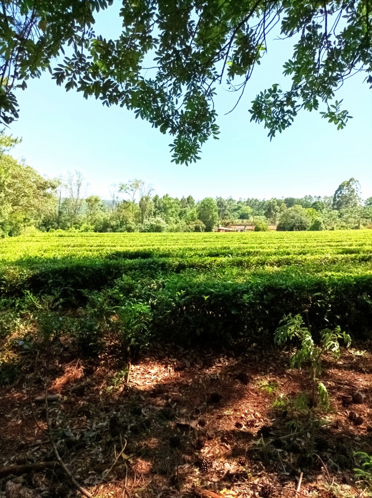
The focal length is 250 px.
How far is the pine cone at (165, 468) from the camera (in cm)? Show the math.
Edge pixels: (166, 459), (166, 474)
Real size ≈ 10.8 cm
Size in the image = 474 − 459 = 15 px
Distance from the camera = focal length × real size / size in the image = 250 × 10.8 / 15 = 180.0 cm
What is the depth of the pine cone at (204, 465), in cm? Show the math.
Edge pixels: (194, 463), (212, 463)
Real size ≈ 12.6 cm
Size in the image = 212 − 194 = 18 px
Distance from the camera = focal length × real size / size in the image = 250 × 12.6 / 18 = 175.0 cm
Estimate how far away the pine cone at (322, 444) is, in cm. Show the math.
Edge pixels: (321, 435), (321, 451)
Real size ≈ 11.8 cm
Size in the image = 451 − 435 = 16 px
Distance from the camera = focal length × real size / size in the image = 250 × 11.8 / 16 = 184.4 cm
